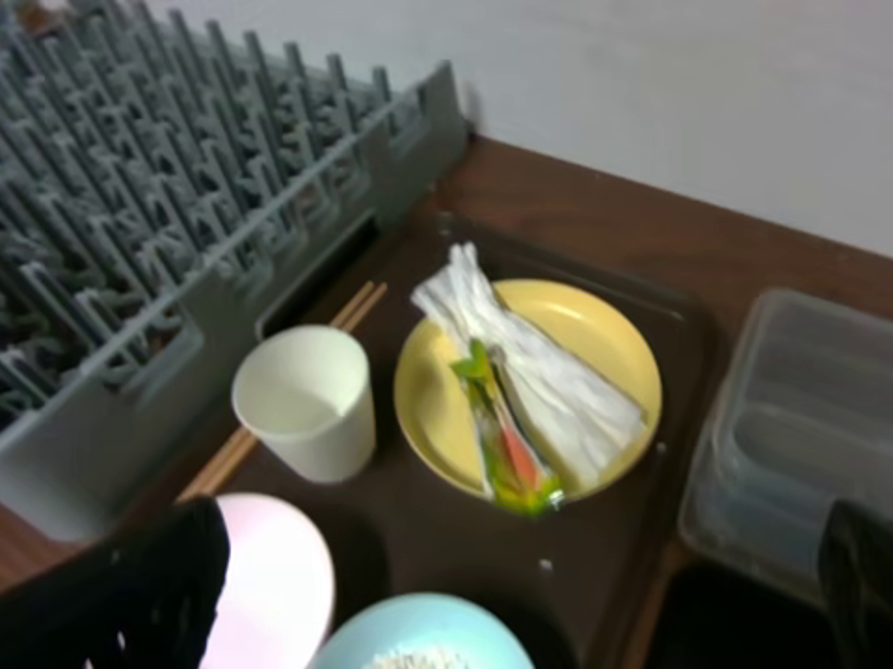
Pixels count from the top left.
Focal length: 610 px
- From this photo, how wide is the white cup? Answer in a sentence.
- The real width of the white cup is roughly 95 mm.
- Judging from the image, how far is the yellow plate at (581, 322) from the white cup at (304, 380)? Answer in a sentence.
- Measured point to point, the yellow plate at (581, 322) and the white cup at (304, 380) are 209 mm apart.
